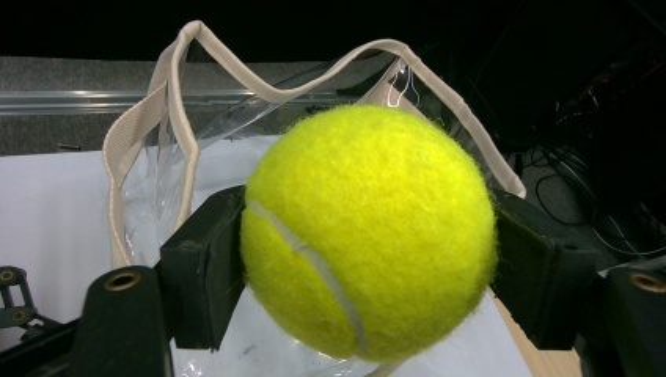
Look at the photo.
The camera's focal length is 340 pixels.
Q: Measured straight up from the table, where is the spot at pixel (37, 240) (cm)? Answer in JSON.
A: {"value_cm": 0.0}
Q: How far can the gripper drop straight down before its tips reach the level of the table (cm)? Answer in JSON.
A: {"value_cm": 23.8}
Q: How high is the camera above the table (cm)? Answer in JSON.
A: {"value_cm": 33.2}
